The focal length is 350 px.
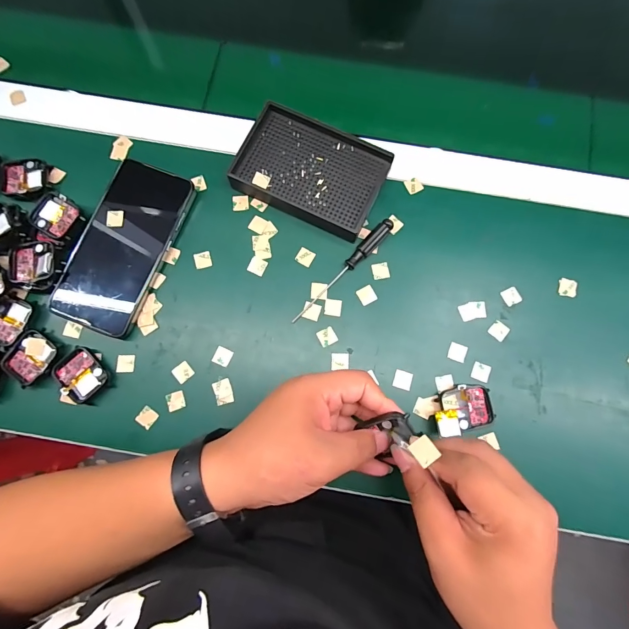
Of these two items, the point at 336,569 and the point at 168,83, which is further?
the point at 168,83

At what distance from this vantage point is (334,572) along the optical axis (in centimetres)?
29.8

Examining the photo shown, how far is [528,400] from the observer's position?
0.321m

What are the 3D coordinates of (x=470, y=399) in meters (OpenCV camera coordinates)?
(0.136, 0.074, 0.311)

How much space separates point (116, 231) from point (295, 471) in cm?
27.1

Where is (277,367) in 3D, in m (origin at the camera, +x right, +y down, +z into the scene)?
(-0.034, 0.049, 0.326)

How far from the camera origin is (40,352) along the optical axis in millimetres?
316

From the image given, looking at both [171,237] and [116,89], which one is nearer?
[171,237]

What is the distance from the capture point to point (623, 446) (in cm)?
31.5

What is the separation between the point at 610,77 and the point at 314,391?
149.4 cm

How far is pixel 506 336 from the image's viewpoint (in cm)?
33.0

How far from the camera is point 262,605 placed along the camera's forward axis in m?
0.234

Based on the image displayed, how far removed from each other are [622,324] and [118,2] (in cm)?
98.9

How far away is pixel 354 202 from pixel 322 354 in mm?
149

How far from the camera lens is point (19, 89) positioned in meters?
0.366

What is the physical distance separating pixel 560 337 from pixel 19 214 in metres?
0.517

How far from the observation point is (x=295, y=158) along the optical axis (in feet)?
1.136

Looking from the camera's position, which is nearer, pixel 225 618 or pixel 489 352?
pixel 225 618

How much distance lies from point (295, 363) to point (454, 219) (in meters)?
0.211

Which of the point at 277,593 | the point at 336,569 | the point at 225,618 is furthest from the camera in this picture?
the point at 336,569

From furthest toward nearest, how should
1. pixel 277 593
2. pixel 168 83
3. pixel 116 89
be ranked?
pixel 168 83, pixel 116 89, pixel 277 593

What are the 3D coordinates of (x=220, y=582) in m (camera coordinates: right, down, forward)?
(-0.061, 0.176, 0.232)

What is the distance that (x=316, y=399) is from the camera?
0.243 m
